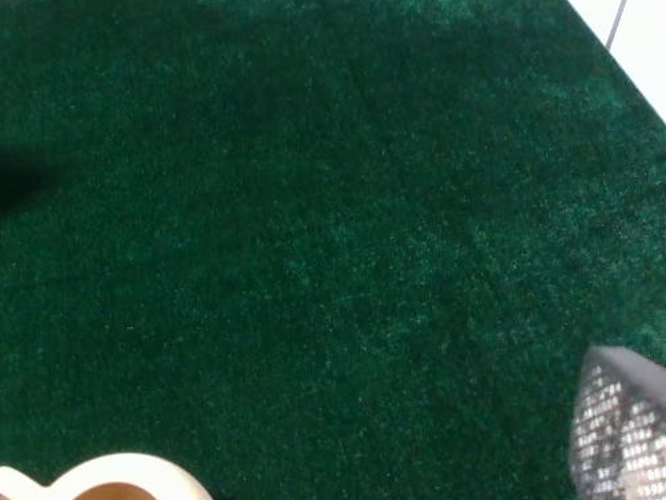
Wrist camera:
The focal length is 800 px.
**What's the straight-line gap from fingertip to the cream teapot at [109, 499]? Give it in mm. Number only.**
237

